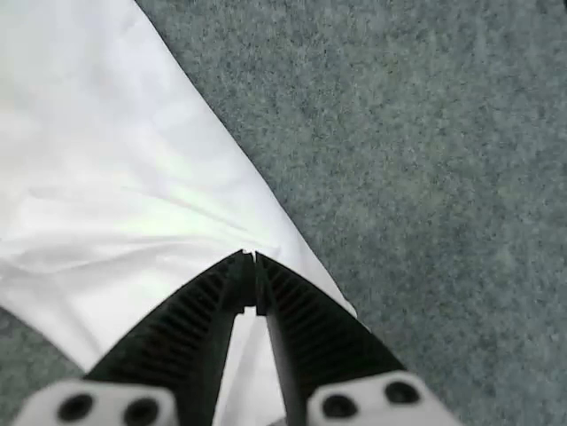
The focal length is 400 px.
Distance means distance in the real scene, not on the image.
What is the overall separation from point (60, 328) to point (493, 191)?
247 mm

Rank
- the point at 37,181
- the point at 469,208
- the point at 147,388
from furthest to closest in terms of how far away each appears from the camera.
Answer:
the point at 469,208 > the point at 37,181 > the point at 147,388

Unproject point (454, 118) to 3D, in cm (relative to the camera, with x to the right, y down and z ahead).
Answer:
(10.0, -5.0, 22.9)

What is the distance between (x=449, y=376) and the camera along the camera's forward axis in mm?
245

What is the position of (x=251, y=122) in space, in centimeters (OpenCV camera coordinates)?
(-1.4, -4.3, 20.6)

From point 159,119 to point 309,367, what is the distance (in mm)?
150

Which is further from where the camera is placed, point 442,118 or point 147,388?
point 442,118

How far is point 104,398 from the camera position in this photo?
7.3 cm

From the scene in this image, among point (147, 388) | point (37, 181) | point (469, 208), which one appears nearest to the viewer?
point (147, 388)

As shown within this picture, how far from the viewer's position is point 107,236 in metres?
0.190

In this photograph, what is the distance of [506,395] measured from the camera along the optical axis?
0.841ft

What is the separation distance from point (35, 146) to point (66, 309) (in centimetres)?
7.8

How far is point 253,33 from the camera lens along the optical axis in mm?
202

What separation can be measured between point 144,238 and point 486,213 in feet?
0.636

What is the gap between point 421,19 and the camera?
0.219 metres

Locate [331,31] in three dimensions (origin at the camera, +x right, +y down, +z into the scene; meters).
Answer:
(0.028, -0.091, 0.210)

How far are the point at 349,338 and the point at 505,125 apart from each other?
20.1 centimetres

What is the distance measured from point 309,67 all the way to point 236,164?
2.48 inches

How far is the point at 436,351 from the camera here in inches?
9.51

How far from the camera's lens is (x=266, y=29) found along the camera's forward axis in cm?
20.3

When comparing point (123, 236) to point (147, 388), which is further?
point (123, 236)

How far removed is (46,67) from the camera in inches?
7.26
